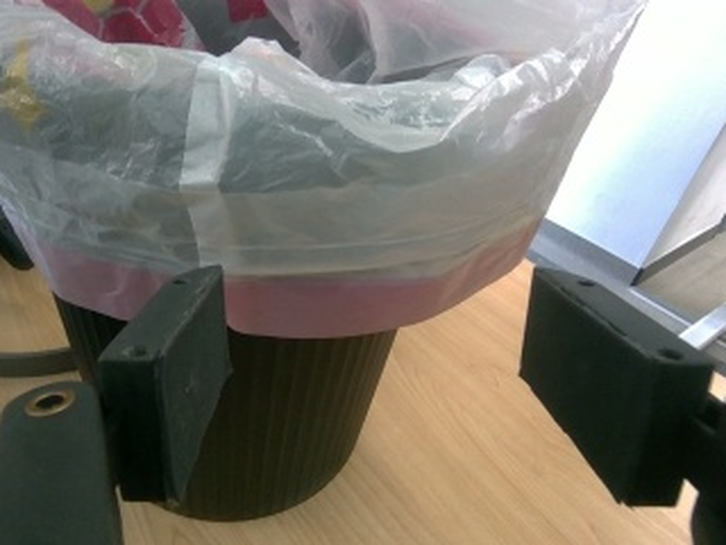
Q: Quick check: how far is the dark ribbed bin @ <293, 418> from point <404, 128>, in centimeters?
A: about 17.5cm
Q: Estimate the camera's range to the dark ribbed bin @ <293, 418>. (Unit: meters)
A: about 0.247m
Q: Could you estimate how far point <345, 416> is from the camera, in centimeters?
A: about 28.2cm
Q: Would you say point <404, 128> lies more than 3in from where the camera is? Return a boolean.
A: true
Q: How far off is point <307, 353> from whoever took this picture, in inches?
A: about 8.5in
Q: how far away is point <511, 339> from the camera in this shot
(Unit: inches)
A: about 19.8in
